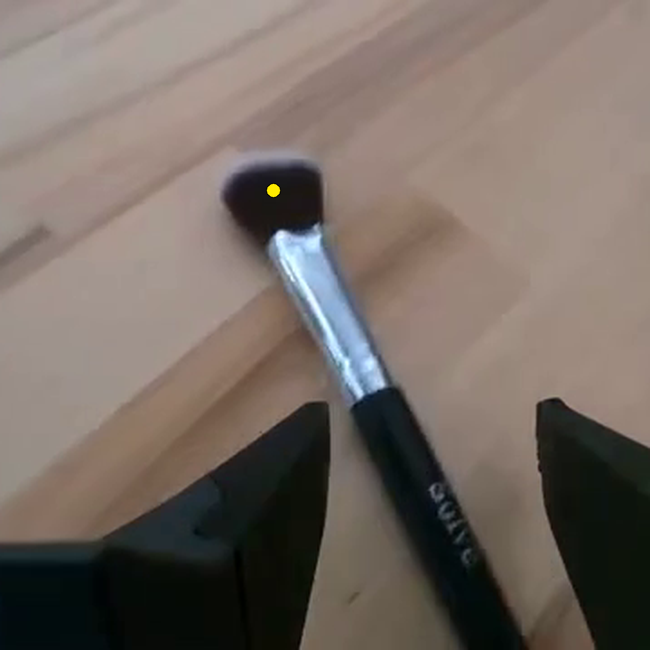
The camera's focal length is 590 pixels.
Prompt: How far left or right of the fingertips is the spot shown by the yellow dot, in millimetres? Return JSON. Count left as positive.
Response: {"left_mm": 37}

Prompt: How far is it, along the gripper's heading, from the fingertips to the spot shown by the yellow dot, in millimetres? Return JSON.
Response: {"estimate_mm": 53}

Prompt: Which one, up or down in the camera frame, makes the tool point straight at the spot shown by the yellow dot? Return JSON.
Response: {"estimate": "up"}

